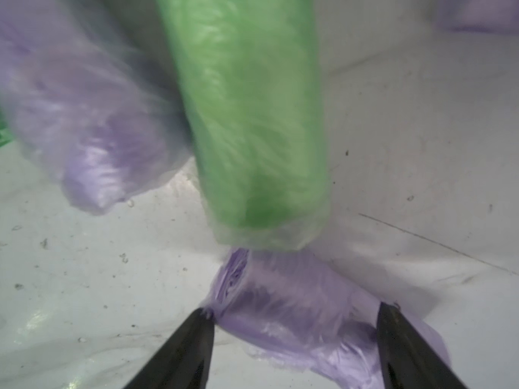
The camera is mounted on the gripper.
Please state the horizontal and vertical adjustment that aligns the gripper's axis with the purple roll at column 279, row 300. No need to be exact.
Left by 6 millimeters, then up by 9 millimeters
